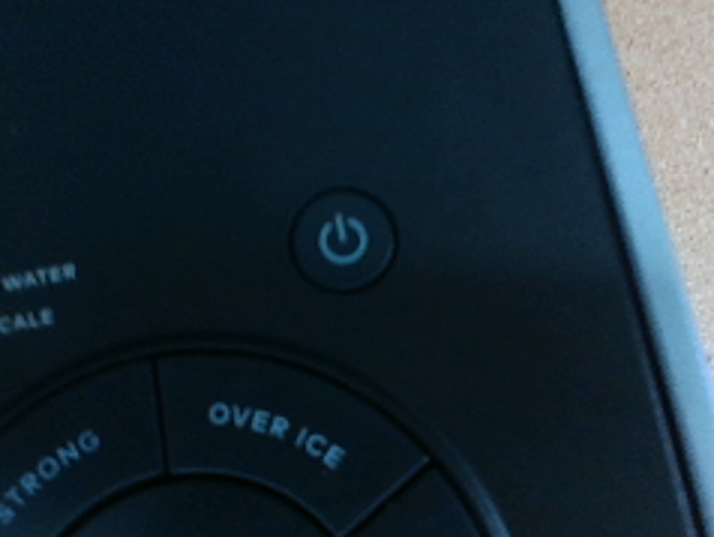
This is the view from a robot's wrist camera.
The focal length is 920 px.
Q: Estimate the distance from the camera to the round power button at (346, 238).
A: Approximately 0.106 m.
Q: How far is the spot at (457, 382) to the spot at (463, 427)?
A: Approximately 0.005 m.
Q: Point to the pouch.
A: Can't see any pouch.
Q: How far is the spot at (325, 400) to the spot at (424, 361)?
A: Approximately 0.012 m.
